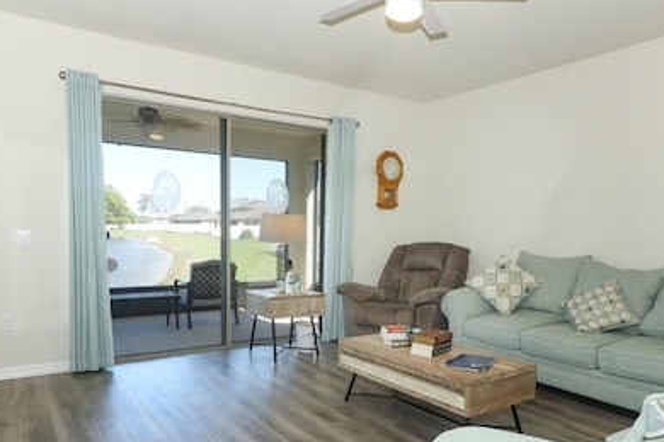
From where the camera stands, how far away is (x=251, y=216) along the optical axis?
5.01m

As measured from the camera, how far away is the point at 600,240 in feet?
13.6

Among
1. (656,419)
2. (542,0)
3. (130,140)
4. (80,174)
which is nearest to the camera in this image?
(656,419)

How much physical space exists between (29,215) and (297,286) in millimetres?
2160

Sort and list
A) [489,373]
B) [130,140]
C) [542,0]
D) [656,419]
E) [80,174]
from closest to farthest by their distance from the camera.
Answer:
[656,419], [489,373], [542,0], [80,174], [130,140]

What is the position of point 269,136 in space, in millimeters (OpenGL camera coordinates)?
(-622, 827, -5199)

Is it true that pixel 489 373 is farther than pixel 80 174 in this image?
No

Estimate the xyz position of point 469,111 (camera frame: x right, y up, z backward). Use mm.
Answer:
(1453, 1132, -5395)

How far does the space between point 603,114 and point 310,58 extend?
2487 mm

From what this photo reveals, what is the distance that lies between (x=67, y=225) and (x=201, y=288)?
4.90 feet

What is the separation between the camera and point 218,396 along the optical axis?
3316 mm

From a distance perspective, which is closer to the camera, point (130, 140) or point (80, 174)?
point (80, 174)

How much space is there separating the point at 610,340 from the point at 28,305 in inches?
165

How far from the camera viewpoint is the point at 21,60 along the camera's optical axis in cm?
381

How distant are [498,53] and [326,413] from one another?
125 inches

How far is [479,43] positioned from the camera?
4024 mm

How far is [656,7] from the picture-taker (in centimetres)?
334

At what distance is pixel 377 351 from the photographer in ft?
10.0

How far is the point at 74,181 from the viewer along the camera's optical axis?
384cm

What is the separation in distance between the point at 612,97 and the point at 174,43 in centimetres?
355

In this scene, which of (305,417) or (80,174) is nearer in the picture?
(305,417)

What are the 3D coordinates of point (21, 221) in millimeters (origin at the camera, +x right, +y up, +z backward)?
(-2296, -24, -3774)

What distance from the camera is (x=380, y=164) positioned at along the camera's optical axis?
550 centimetres
